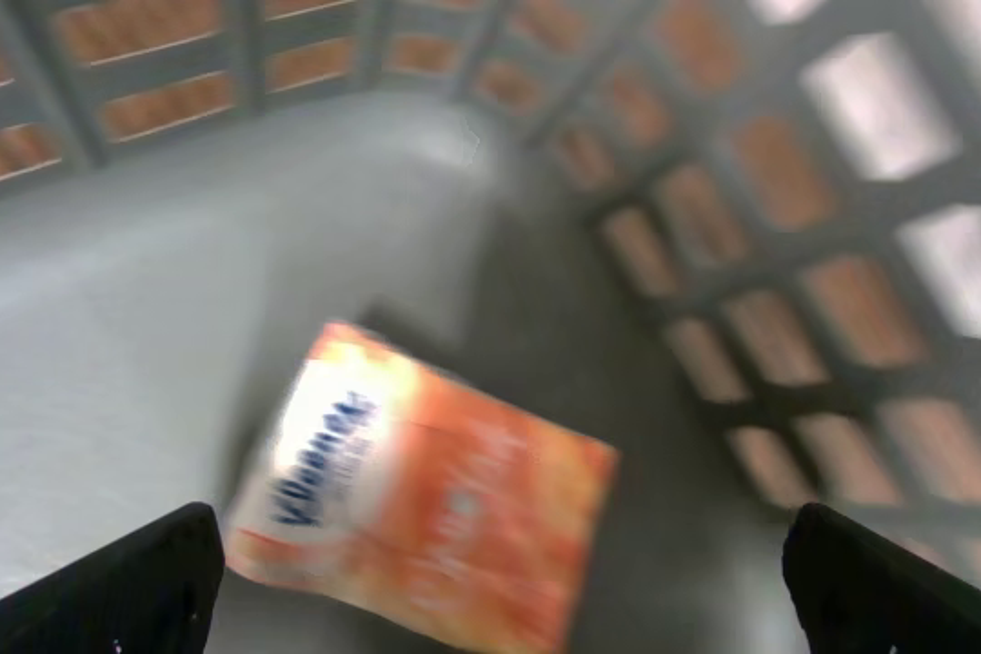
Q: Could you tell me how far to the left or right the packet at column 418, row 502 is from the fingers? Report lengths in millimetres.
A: Left: 17mm
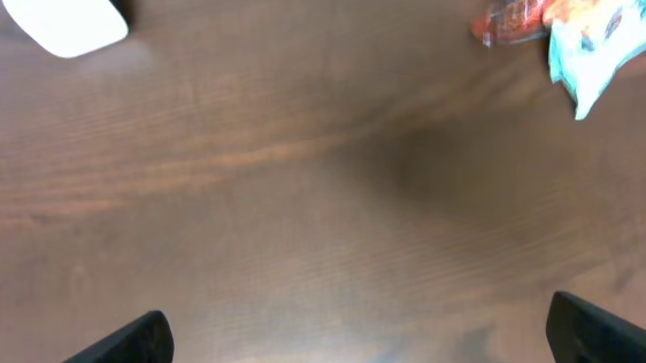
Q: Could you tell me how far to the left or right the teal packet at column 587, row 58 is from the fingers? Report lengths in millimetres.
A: Right: 199mm
